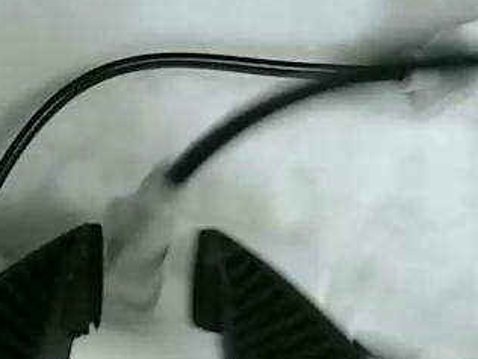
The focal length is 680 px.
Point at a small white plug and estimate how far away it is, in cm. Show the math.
Location: (141, 220)
Edge pixels: (122, 305), (148, 175)
Span in the image = √((148 - 122)² + (305 - 175)²) = 133 px
Real span ≈ 3.3 cm
Depth = focal length · real span / span in the image = 680 · 3.3 / 133 = 16.9 cm
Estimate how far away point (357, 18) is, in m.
0.189
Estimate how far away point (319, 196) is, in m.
0.175
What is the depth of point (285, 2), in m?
0.187
